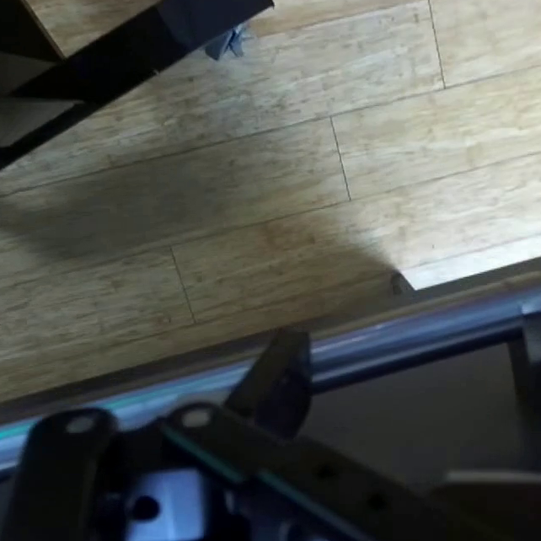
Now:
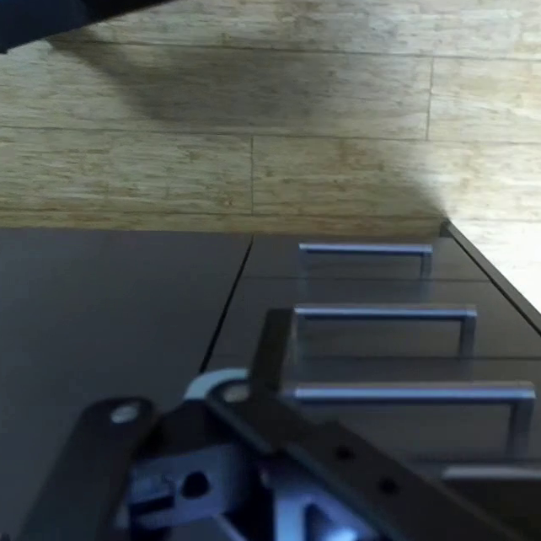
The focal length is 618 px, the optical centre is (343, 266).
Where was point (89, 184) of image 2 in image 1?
[18, 342]
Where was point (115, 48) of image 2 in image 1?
[1, 201]
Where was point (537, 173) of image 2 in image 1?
[472, 200]
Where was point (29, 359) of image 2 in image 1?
out of view
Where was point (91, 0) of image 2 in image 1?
out of view
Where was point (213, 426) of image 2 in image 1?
on the gripper
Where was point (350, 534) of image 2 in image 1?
on the gripper
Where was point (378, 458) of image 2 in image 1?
on the gripper
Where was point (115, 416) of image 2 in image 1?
on the gripper
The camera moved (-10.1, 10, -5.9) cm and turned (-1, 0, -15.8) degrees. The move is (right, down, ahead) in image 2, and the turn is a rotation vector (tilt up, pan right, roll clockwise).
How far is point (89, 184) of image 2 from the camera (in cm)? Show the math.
In image 1: (18, 342)
Lens distortion: small
Corrected for the turn = (18, 342) rotated by (1, 0, 15.8) degrees = (11, 240)
Shift in x = 11 − 89 = -78 px
Pixels from centre = 11 − 343 = -332 px
Depth = (focal length × move right − pixels from centre × move ahead) ÷ shift = (618 × (-10.1) − (-332) × (-5.9)) ÷ (-78) = (-6241.8 − 1958.8) ÷ (-78) = -8200.6 ÷ (-78) = 105.1 cm
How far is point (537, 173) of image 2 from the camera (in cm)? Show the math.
In image 1: (472, 200)
Lens distortion: small
Corrected for the turn = (472, 200) rotated by (1, 0, 15.8) degrees = (487, 227)
Shift in y = 227 − 173 = 54 px
Pixels from centre = 227 − 266 = -39 px
Depth = (focal length × move down − pixels from centre × move ahead) ÷ shift = (618 × 10 − (-39) × (-5.9)) ÷ 54 = (6180 − 230.1) ÷ 54 = 5949.9 ÷ 54 = 110.2 cm
